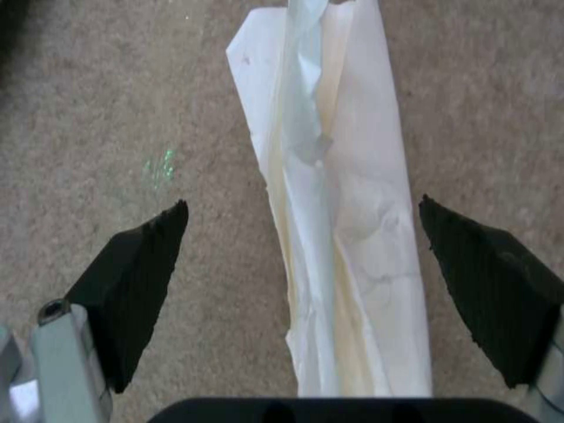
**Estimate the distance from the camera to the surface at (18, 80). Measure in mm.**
218

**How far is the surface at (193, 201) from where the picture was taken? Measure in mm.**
175

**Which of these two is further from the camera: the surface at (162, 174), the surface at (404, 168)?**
surface at (162, 174)

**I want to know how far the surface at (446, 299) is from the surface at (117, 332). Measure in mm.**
146

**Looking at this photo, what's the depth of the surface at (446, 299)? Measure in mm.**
146

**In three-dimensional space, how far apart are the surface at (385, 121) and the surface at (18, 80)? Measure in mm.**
267

